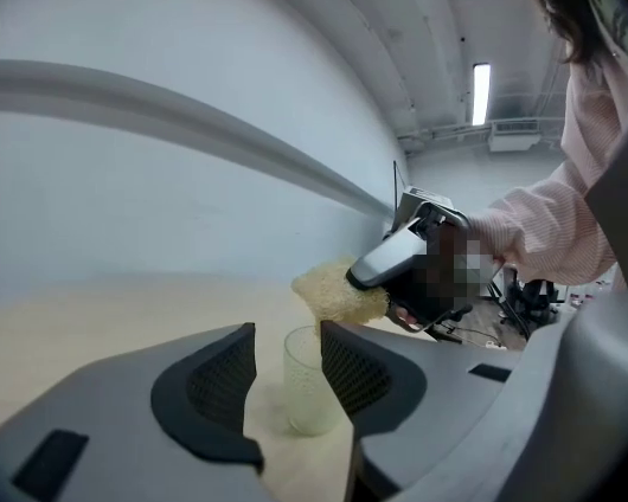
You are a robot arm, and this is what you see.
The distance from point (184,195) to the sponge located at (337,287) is 773 mm.
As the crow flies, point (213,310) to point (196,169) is 619 mm.
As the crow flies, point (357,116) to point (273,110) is 1162 mm.
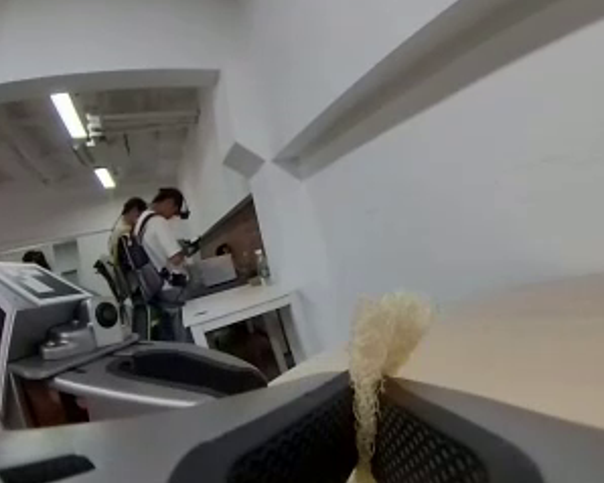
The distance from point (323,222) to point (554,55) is 1231 mm.
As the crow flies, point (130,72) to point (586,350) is 2118 mm.
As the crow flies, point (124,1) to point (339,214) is 1804 mm.
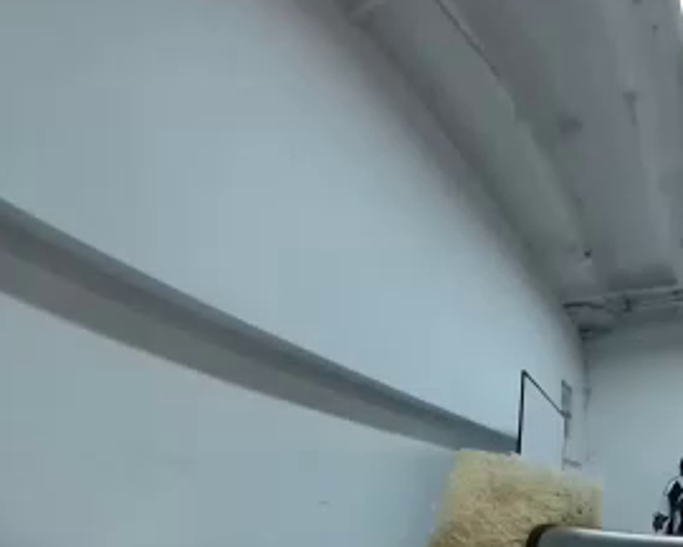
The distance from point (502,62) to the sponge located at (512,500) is 2327 mm.
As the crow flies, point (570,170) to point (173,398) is 2498 mm.
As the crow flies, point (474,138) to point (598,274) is 1514 mm.
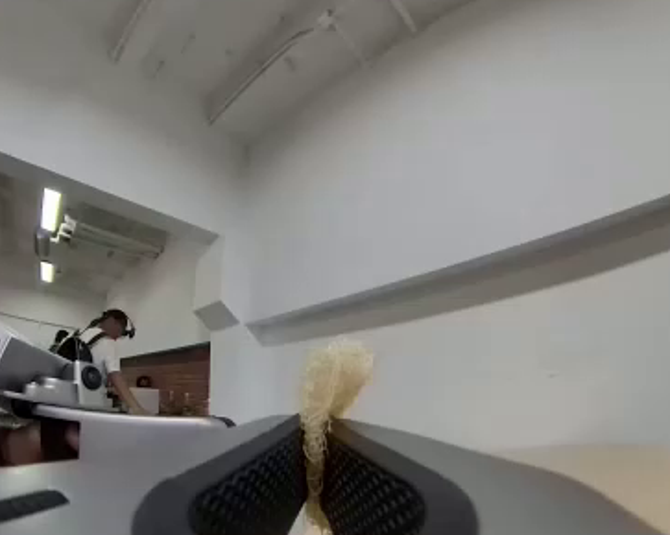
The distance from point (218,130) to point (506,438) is 2671 mm.
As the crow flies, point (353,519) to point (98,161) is 1975 mm.
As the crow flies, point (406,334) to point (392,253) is 358 mm.
